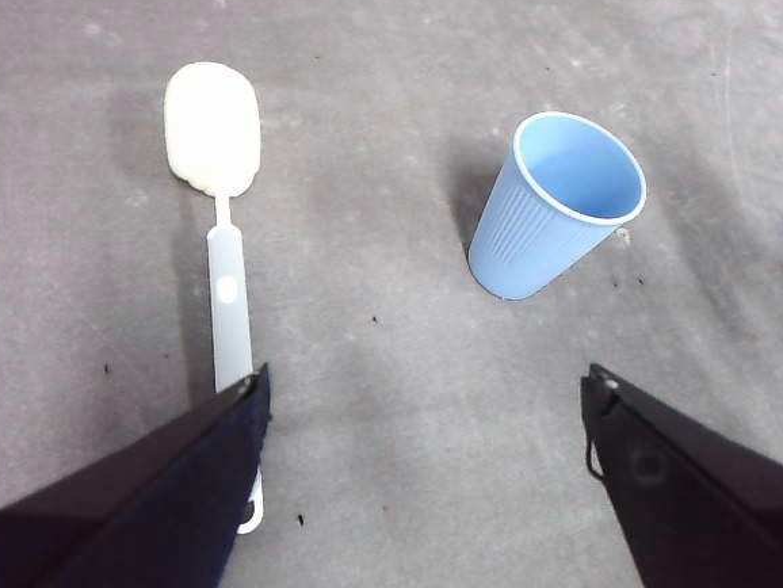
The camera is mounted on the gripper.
Q: Along the viewing direction, how far away is the cup at (569,182)? Answer in a sentence.
A: The cup at (569,182) sits about 40.1 cm away.
Q: gripper to the cup at (569,182): go left or go right? Answer in a sentence.
A: For the cup at (569,182), it's right.
